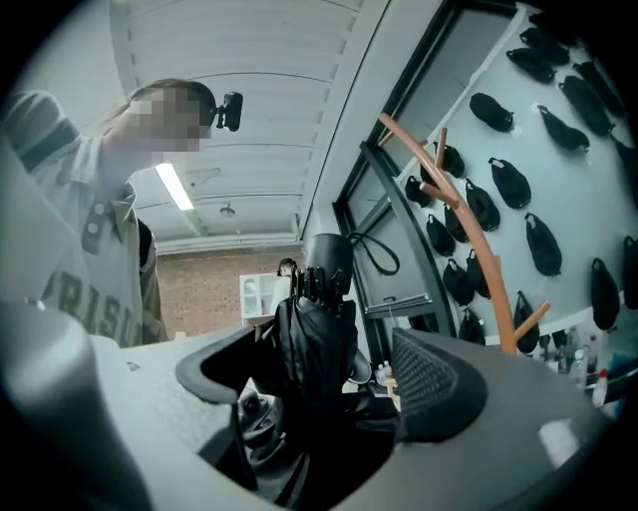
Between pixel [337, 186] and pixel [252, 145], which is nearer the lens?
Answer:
Pixel [252, 145].
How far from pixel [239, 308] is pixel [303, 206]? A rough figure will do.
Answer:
About 7ft.
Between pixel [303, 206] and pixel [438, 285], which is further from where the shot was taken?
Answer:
Pixel [303, 206].
